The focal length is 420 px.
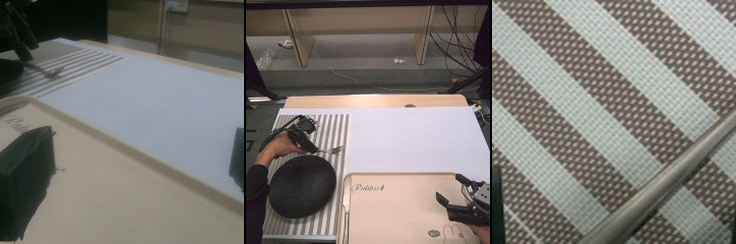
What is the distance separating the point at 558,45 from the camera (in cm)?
14.0

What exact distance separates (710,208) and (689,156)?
0.02m

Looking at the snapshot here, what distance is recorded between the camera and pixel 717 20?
0.14 meters

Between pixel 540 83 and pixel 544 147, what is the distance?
0.069 feet

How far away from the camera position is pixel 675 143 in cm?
13.4

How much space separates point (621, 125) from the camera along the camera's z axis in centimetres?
13.6

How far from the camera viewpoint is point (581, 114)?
0.450ft

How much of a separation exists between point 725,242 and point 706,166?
2.5 centimetres

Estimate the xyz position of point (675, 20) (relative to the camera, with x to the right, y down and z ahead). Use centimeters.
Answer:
(1.9, -3.2, 13.8)

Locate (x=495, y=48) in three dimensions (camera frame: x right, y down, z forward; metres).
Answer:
(-0.040, -0.024, 0.142)

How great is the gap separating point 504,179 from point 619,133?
0.04 m

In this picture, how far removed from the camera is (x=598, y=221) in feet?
0.44

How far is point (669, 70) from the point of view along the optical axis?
136 mm

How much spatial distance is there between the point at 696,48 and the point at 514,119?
63mm

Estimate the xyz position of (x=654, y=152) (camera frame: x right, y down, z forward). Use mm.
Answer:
(13, 10, 134)

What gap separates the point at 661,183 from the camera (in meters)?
0.13

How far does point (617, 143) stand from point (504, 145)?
1.49 inches

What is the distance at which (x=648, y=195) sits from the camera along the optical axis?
128 millimetres
